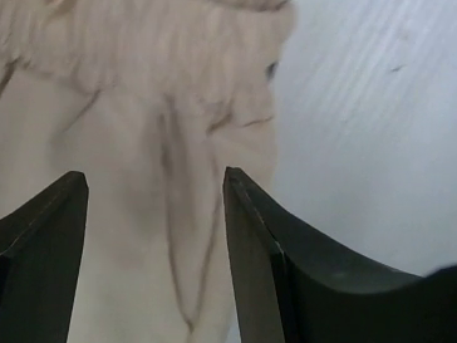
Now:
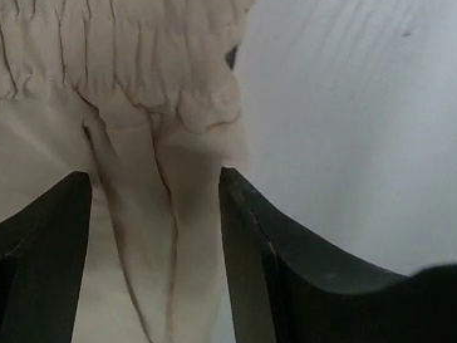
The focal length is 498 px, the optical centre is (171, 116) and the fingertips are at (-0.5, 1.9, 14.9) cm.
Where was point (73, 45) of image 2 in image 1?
[161, 53]
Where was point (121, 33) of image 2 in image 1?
[196, 47]
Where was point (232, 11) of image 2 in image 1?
[274, 38]
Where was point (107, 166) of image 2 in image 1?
[170, 148]
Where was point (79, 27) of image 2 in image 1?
[168, 40]
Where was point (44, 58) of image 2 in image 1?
[140, 61]
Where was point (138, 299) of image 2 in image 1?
[178, 272]
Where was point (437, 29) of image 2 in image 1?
[418, 67]
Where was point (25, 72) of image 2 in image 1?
[125, 70]
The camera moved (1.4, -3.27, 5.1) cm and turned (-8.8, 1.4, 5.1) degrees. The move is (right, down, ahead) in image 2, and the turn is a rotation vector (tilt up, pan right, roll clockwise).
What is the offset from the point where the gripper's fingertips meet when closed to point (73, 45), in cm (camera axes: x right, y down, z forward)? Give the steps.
Match in image 1: (161, 53)
Lens distortion: small
Corrected for the turn = (161, 53) rotated by (8.8, -1.4, -5.1) degrees = (139, -25)
Shift in y = -25 - 45 = -70 px
Pixels from centre = -25 - 116 = -141 px
Depth = (focal length * move down - pixels from centre * move ahead) / shift = (498 * (-3.27) - (-141) * 5.1) / (-70) = (-1628.46 - (-719.1)) / (-70) = -909.36 / (-70) = 13.0 cm
Right of the camera = (x - centre x) * depth / focal length = (73 - 171) * 13.0 / 498 = -2.6 cm
Down from the camera = (y - centre y) * depth / focal length = (45 - 116) * 13.0 / 498 = -1.9 cm
From the fingertips = (right, down, depth) - fingertips = (-2.6, -1.9, 13.0) - (-0.5, 1.9, 14.9) = (-2.1, -3.8, -1.9) cm
Is that point where the fingertips would close? no
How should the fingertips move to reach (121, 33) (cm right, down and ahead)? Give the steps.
Match in image 1: (196, 47)
Lens distortion: small
Corrected for the turn = (196, 47) rotated by (8.8, -1.4, -5.1) degrees = (175, -35)
Shift in y = -35 - 33 = -68 px
Pixels from centre = -35 - 116 = -151 px
Depth = (focal length * move down - pixels from centre * move ahead) / shift = (498 * (-3.27) - (-151) * 5.1) / (-68) = (-1628.46 - (-770.1)) / (-68) = -858.36 / (-68) = 12.6 cm
Right of the camera = (x - centre x) * depth / focal length = (121 - 171) * 12.6 / 498 = -1.3 cm
Down from the camera = (y - centre y) * depth / focal length = (33 - 116) * 12.6 / 498 = -2.1 cm
From the fingertips = (right, down, depth) - fingertips = (-1.3, -2.1, 12.6) - (-0.5, 1.9, 14.9) = (-0.8, -4.0, -2.3) cm
Is that point where the fingertips would close? no
